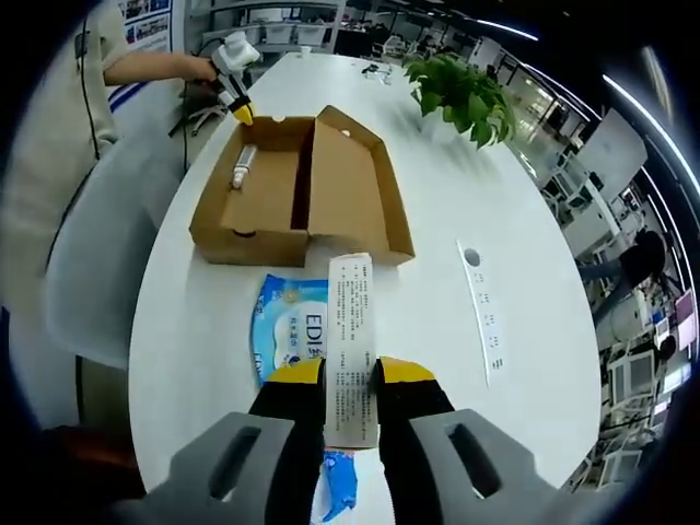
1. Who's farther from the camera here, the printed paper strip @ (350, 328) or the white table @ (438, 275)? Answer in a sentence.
The white table is farther.
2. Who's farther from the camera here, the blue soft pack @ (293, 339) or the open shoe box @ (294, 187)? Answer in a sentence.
The open shoe box is farther.
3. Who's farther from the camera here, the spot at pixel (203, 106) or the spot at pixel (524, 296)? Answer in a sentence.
The spot at pixel (203, 106) is farther.
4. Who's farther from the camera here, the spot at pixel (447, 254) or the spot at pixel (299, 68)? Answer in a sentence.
The spot at pixel (299, 68) is farther.
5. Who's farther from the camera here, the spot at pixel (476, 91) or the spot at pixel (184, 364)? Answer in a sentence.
The spot at pixel (476, 91) is farther.
